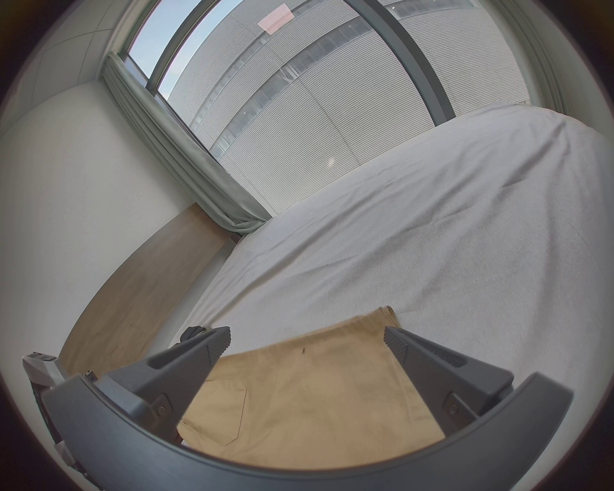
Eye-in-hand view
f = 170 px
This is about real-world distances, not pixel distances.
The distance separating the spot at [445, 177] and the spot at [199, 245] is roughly 131 centimeters.
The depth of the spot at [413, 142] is 61 centimeters.
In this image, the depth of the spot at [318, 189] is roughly 108 centimeters.
